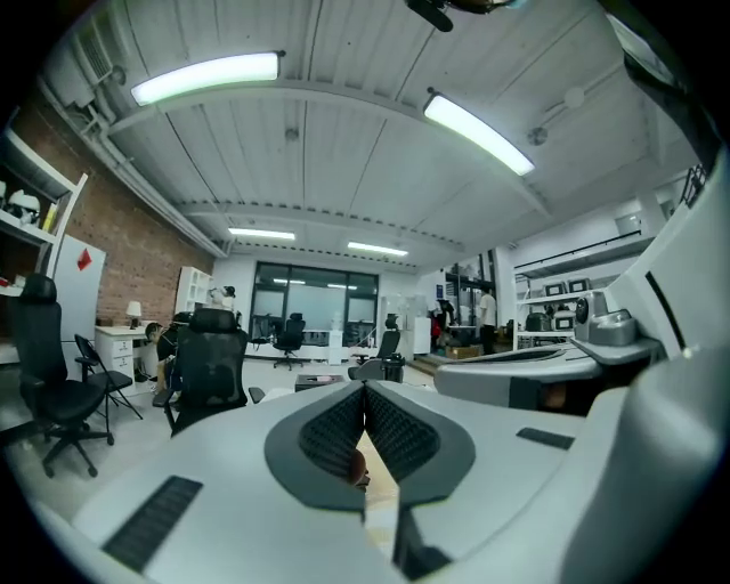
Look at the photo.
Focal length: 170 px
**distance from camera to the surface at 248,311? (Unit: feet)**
Roughly 12.8 feet.

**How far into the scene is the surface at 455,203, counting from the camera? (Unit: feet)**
Estimated at 7.5 feet.

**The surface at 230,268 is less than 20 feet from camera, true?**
yes

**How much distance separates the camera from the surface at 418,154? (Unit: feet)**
Roughly 5.2 feet.

